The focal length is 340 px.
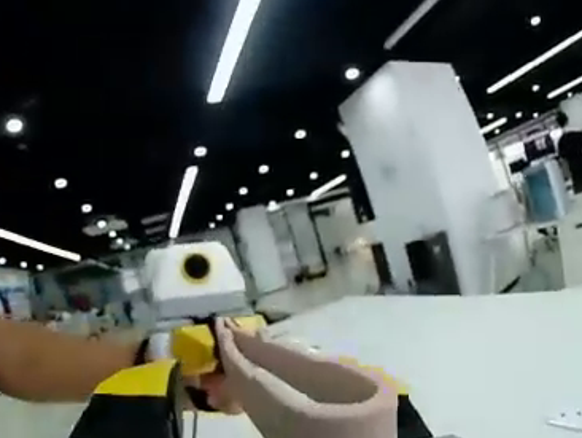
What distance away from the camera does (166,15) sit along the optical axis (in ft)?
6.305

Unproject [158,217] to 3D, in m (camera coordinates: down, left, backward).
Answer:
(-0.028, 2.346, -5.665)

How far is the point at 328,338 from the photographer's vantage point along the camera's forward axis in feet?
4.453

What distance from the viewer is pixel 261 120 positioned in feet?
12.881

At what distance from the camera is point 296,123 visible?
4.271m

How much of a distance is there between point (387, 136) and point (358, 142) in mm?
503

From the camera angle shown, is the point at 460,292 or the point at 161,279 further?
the point at 460,292

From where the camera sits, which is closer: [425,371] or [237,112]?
[425,371]

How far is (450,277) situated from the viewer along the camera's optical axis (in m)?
2.779

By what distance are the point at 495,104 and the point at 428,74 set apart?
297.9 cm

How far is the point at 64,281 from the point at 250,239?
12.185 feet

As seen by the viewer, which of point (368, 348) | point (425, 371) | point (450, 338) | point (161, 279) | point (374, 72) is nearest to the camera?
point (161, 279)

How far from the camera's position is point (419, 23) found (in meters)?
2.650

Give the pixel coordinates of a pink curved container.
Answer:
(307, 416)

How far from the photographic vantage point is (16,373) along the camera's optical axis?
24.6cm

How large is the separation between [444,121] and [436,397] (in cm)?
305.0

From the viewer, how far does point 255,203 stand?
5.748 metres

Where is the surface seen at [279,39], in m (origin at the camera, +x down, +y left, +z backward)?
(-1.501, 0.065, -2.541)
